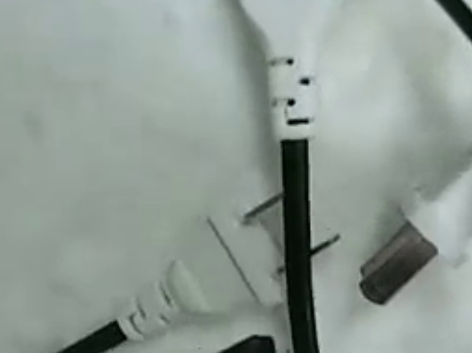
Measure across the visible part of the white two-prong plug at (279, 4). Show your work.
Actual span ~ 1.8 cm
Edge pixels: (242, 6), (337, 2)
Apparent span = sqrt((337 - 242)**2 + (6 - 2)**2) = 95 px
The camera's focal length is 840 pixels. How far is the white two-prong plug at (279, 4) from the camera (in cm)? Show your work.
Depth = focal length * actual span / apparent span = 840 * 1.8 / 95 = 15.9 cm
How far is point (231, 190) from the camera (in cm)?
17.6
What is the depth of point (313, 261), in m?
0.174
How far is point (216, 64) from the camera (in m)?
0.172
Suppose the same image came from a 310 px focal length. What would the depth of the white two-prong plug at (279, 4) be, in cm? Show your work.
Depth = focal length * actual span / apparent span = 310 * 1.8 / 95 = 5.9 cm
